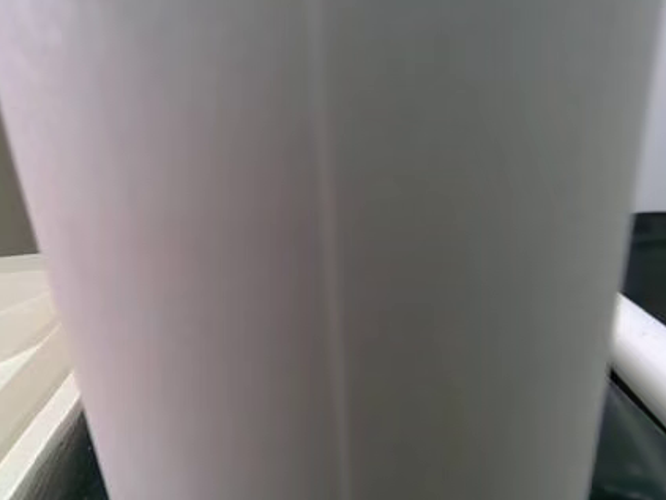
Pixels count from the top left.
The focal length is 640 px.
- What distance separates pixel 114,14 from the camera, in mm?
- Somewhere near 39 millimeters.
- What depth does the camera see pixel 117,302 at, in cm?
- It's 4.8 centimeters away.
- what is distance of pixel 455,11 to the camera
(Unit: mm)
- About 41 millimeters.
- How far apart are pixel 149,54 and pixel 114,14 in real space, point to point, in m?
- It comes to 0.003 meters.
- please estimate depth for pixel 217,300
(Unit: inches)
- 1.8 inches.
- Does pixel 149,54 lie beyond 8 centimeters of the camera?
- nope
